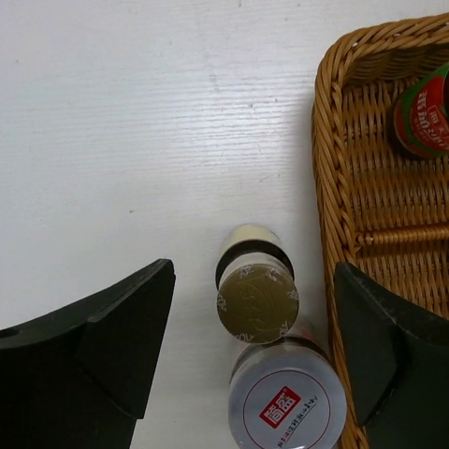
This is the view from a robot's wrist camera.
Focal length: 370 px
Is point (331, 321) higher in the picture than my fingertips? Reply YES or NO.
NO.

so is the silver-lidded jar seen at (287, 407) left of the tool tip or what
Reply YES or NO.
NO

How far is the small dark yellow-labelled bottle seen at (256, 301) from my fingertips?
3.2 centimetres from the fingertips.

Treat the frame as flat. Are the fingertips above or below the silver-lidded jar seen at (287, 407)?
The fingertips appear above the silver-lidded jar seen at (287, 407) in the frame.

